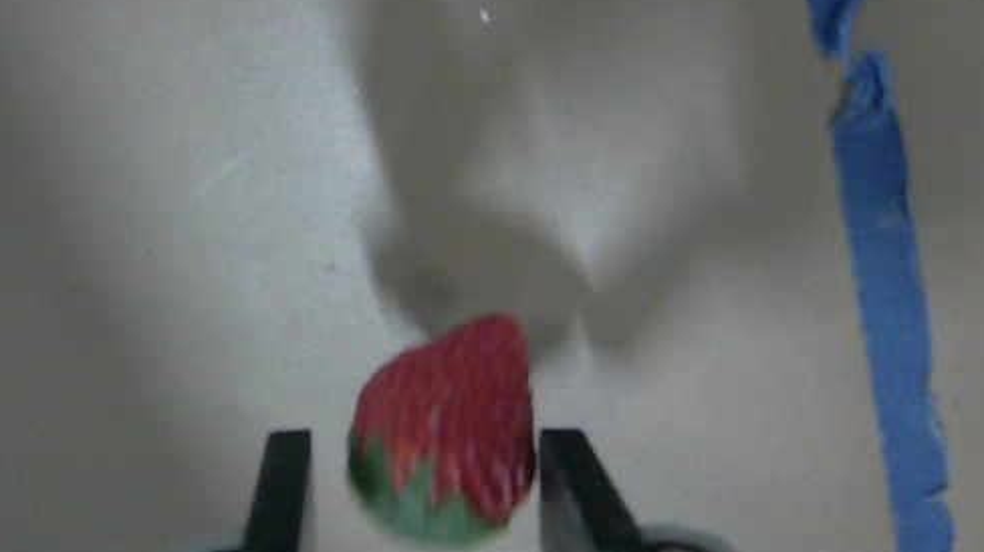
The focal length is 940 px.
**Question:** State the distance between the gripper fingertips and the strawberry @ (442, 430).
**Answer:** The gap from the gripper tips to the strawberry @ (442, 430) is around 0.9 in.

